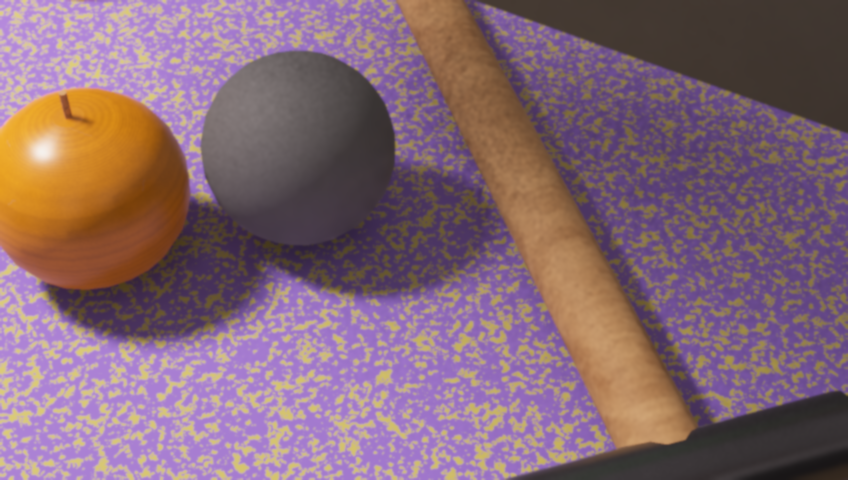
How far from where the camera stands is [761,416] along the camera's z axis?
409mm

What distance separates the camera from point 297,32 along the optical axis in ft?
1.902

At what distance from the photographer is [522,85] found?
0.554 m

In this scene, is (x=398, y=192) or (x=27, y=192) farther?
(x=398, y=192)

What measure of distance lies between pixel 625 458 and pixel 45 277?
197 millimetres

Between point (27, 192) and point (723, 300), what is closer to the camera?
point (27, 192)

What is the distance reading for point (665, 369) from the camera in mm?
428

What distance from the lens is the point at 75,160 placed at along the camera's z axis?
1.438 ft

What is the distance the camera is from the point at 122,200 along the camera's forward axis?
17.40 inches

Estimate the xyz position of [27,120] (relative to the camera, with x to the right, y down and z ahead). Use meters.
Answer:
(-0.128, -0.038, 0.450)

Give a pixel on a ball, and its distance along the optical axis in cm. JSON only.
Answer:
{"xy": [298, 147], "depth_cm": 44.7}

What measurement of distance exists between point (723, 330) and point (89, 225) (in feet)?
0.687

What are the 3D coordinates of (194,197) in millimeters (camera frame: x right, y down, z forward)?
(-84, -16, 512)

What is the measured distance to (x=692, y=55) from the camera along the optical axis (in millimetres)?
852

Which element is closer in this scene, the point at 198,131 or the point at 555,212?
the point at 555,212

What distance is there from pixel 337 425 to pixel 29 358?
0.349ft

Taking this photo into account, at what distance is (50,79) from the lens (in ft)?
1.839

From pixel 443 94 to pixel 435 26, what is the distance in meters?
0.030
